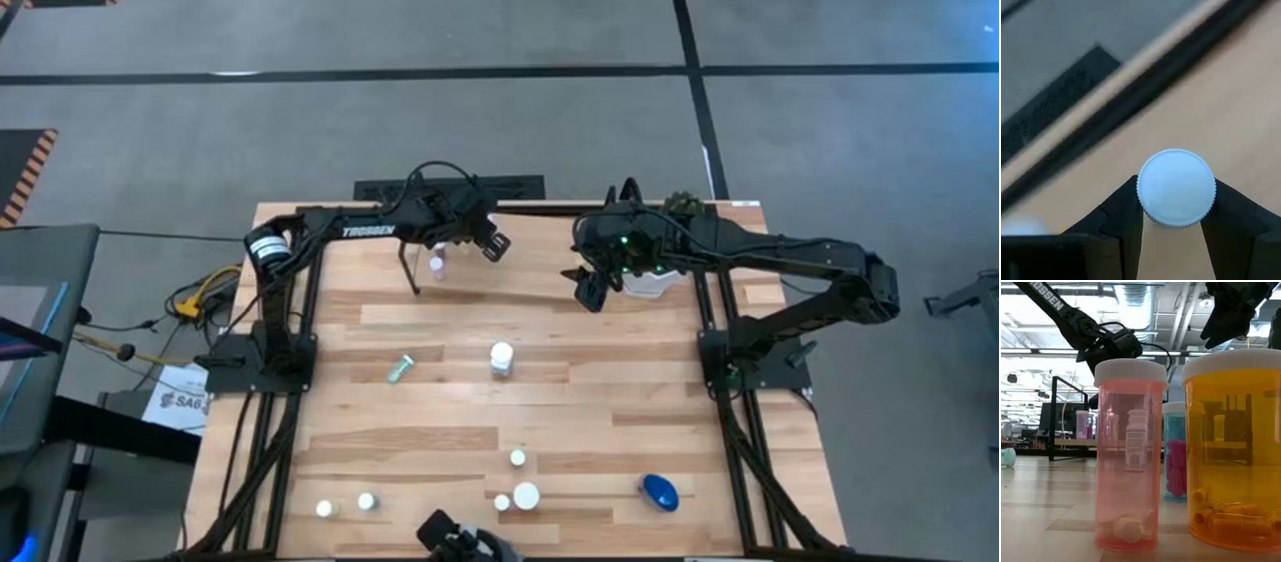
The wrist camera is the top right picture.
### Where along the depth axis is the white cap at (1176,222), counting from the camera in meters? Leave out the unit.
0.078

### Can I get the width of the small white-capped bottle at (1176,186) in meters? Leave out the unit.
0.026

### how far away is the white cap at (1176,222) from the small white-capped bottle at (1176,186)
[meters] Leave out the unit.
0.011

